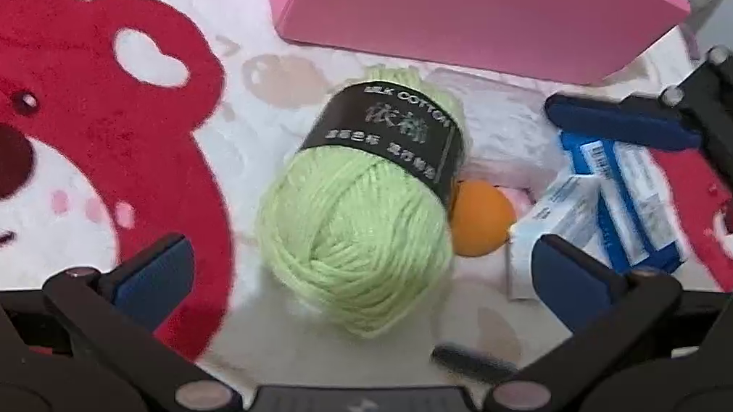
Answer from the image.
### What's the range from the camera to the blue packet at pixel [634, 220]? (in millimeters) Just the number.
352

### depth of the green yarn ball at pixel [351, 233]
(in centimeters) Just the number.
20.2

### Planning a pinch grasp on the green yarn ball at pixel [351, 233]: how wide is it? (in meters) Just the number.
0.074

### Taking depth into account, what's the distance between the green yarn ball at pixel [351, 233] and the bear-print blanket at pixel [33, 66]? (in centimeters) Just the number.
17.2

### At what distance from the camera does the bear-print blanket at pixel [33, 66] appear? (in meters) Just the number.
0.229

